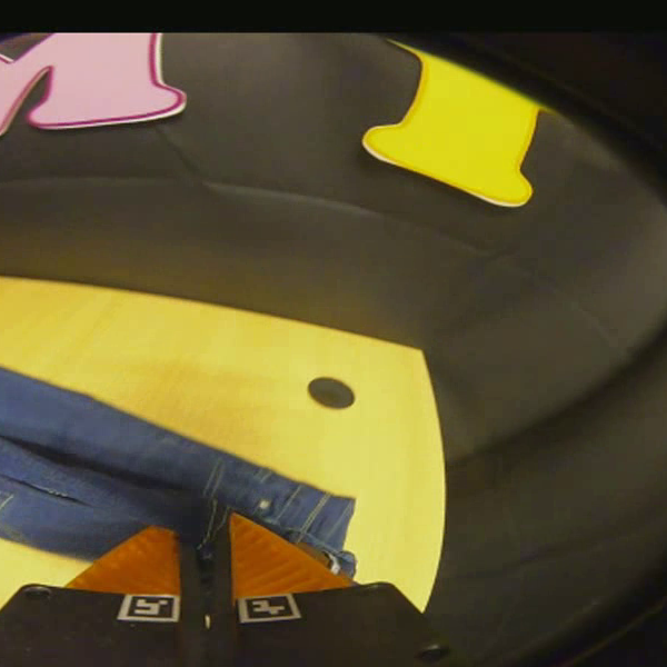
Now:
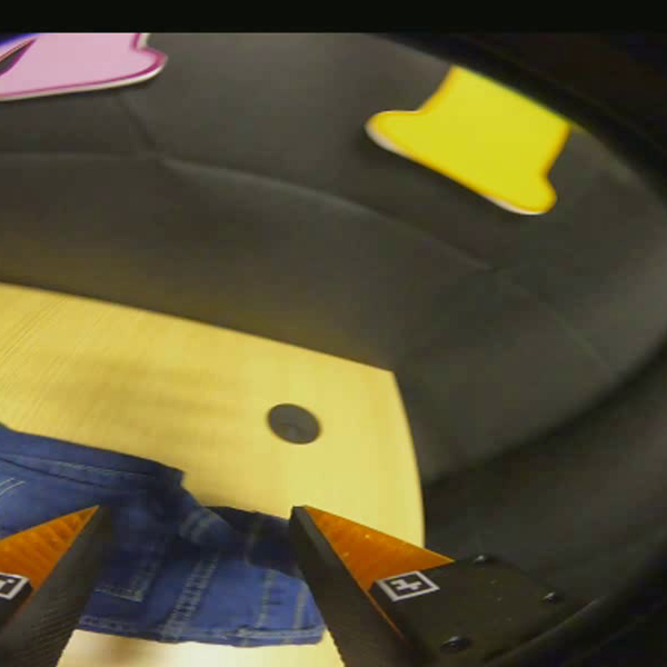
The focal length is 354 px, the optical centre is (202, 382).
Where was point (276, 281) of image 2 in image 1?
[309, 276]
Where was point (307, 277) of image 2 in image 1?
[334, 271]
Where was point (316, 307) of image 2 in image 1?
[345, 296]
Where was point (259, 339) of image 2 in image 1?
[300, 326]
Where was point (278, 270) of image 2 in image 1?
[309, 266]
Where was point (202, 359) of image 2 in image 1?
[252, 344]
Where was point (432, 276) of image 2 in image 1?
[442, 263]
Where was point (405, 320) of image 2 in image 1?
[424, 304]
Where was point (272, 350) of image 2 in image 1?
[312, 335]
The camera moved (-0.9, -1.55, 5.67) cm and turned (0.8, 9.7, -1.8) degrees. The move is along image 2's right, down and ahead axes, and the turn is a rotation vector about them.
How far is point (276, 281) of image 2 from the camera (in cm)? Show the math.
Same point in image 1: (309, 276)
Lens distortion: too large to triangulate
Estimated depth ≈ 27.6 cm
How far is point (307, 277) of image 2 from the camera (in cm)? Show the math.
Same point in image 1: (334, 271)
Lens distortion: too large to triangulate
Estimated depth ≈ 26.5 cm
